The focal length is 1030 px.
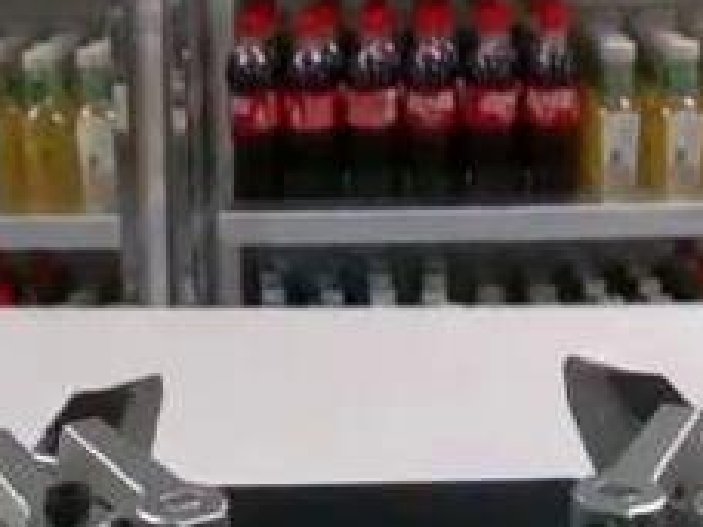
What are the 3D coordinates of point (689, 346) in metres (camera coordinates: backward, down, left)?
(-0.639, 0.050, -0.208)

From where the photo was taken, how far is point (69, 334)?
665mm

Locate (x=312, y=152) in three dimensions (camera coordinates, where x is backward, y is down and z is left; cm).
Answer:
(-122.3, -13.5, 4.7)

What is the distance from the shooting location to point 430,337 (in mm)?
651

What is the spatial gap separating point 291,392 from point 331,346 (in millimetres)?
65

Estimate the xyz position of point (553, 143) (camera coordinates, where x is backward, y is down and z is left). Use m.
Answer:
(-1.211, -0.144, -0.240)

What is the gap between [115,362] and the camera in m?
0.627

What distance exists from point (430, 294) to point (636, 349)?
0.698 metres

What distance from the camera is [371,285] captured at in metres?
1.347

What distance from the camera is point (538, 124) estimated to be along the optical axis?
119.9cm

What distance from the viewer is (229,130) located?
121.4 centimetres

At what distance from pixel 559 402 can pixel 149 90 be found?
2.178ft

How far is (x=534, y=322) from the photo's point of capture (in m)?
0.670

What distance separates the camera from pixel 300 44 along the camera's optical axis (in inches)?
47.03

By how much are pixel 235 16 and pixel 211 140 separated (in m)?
0.182

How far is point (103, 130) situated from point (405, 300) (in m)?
0.439

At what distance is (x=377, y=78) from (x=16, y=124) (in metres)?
0.443

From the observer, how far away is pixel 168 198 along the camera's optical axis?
111.4cm

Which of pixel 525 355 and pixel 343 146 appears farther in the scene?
pixel 343 146

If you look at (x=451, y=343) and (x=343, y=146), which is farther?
(x=343, y=146)

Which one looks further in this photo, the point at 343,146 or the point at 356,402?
the point at 343,146
